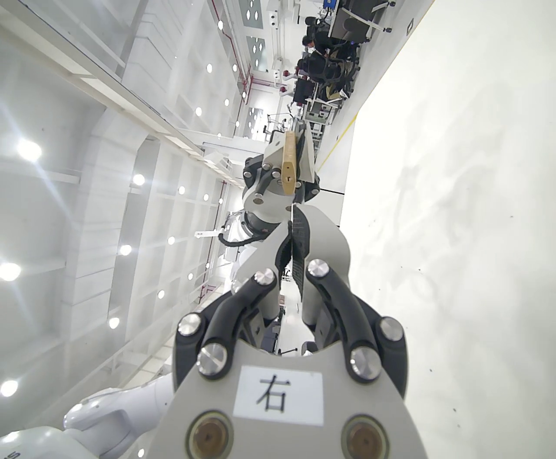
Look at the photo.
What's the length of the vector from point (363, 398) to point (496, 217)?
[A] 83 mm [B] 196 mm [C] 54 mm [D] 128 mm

B

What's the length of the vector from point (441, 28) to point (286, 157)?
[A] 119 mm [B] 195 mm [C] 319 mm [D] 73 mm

C

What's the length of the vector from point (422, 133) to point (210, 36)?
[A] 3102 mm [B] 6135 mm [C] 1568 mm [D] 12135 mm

B

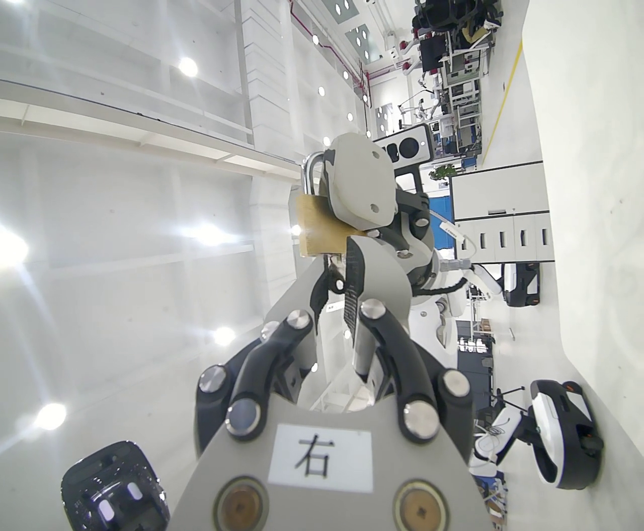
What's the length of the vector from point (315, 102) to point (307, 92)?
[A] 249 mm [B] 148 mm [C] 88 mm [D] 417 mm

A

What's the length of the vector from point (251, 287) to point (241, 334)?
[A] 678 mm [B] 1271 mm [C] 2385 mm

A

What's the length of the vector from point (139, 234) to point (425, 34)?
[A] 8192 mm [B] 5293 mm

B

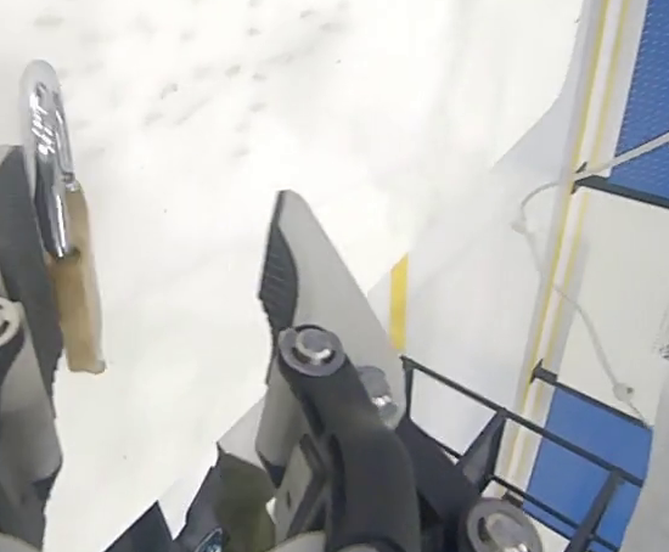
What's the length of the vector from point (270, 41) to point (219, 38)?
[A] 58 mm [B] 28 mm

B

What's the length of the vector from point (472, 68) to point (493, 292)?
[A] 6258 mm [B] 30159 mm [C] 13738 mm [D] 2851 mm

D

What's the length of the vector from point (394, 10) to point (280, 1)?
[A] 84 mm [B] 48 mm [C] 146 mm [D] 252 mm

A

